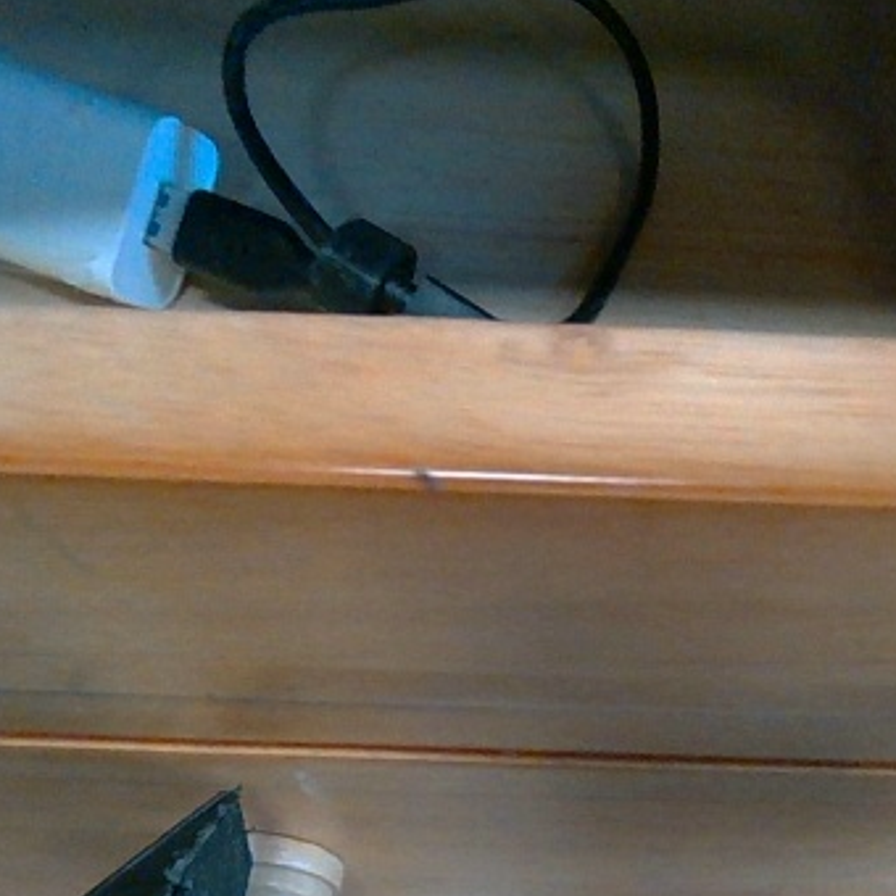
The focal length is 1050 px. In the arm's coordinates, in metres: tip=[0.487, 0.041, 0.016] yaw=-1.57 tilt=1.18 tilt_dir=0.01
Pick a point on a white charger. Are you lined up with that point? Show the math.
White charger: pixel (51, 172)
Spot straight below the gripper: (659, 817)
Gap right in the image: about -0.114 m
Gap up in the image: about 0.143 m
Image right, in the arm's axes = (cos(yaw), sin(yaw)) = (cos(-1.57), sin(-1.57)) = (0.001, -1.000)
Image up, in the arm's axes = (-sin(yaw), cos(yaw)) = (1.000, 0.001)
Move = gap right * image right + gap up * image up = -0.114 * (0.001, -1.000) + 0.143 * (1.000, 0.001) = (0.143, 0.114) m
Goal = tip + move = (0.487, 0.041) + (0.143, 0.114) = (0.630, 0.155) m
Distance to move = sqrt(0.143^2 + 0.114^2) = 0.183 m
Lined up (within 0.02 m)? 0.183 >= 0.02, so no
